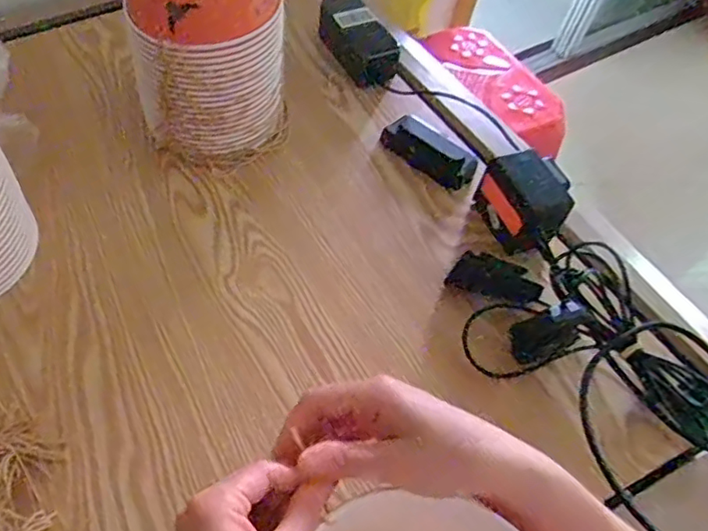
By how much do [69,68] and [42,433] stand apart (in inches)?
18.99

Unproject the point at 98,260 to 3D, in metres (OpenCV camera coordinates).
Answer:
(-0.257, -0.004, 0.554)

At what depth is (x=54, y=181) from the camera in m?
0.60

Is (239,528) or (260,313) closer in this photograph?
(239,528)

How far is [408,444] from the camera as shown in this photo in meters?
0.35

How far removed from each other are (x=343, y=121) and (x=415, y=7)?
61.7 centimetres

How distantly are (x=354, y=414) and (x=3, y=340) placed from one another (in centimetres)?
34.9

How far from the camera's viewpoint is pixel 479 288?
579mm

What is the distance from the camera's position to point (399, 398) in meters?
0.35

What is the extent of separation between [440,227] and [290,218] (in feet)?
0.51

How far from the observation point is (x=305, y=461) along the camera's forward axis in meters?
0.33

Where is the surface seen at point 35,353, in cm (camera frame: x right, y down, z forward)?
(-28.8, 8.1, 49.2)

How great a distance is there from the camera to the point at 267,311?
554 mm

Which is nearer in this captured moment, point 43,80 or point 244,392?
point 244,392

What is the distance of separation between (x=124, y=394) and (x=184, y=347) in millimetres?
67

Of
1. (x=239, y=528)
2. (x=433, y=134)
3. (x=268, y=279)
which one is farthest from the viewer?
(x=433, y=134)

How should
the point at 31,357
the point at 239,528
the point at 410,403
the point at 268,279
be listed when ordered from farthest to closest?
the point at 268,279
the point at 31,357
the point at 410,403
the point at 239,528

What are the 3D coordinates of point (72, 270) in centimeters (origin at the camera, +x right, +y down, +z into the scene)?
(-28.0, 0.6, 54.3)

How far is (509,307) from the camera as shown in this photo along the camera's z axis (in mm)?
573

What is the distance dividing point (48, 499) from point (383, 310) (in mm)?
332

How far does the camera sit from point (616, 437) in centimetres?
54.8

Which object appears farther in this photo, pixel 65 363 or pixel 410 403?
pixel 65 363

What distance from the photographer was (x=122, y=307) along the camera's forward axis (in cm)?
53.1
